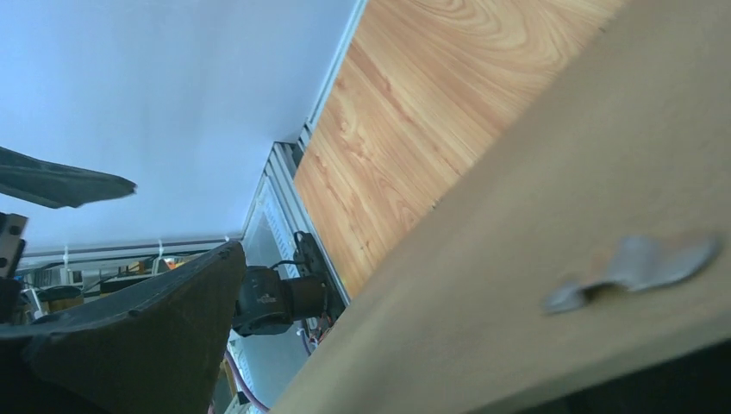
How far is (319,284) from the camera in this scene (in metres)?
0.544

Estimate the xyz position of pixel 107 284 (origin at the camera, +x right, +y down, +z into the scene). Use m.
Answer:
(-0.500, 0.156, 0.720)

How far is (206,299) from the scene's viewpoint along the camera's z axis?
4.44 inches

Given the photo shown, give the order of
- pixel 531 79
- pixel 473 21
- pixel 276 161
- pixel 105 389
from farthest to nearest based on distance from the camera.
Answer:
pixel 276 161, pixel 473 21, pixel 531 79, pixel 105 389

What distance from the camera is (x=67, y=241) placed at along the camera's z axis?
2.240ft

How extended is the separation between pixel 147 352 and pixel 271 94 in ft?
1.971

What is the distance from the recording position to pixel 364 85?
0.486 m

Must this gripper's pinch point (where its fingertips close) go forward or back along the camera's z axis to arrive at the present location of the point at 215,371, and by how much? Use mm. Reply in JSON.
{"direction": "back", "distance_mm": 30}

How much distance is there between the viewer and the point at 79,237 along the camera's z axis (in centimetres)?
68.8

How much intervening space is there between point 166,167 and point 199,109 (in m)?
0.135

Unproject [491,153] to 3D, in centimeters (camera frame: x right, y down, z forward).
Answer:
(10.7, -4.2, 30.3)

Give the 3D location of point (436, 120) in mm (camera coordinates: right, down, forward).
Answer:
(78, -88, 386)

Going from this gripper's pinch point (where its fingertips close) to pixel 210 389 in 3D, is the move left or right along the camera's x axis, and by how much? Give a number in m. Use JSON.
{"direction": "left", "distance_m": 0.042}

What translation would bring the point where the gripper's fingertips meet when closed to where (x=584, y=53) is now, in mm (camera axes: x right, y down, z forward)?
(169, -129, 119)

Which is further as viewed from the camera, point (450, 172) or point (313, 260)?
point (313, 260)

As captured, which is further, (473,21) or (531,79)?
(473,21)

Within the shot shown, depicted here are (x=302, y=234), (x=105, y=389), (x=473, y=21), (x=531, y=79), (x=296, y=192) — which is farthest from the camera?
(x=296, y=192)

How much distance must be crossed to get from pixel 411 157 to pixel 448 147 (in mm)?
54

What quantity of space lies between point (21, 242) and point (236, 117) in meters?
0.448

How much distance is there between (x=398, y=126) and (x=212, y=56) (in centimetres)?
31.0

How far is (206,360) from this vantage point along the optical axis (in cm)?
11.3

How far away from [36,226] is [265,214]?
0.384 m

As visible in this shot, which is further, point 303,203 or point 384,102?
point 303,203

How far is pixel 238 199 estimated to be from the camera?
79.5 centimetres

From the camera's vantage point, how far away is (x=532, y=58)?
302 millimetres

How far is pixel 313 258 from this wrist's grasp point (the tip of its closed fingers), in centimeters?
44.3

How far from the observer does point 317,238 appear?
23.38 inches
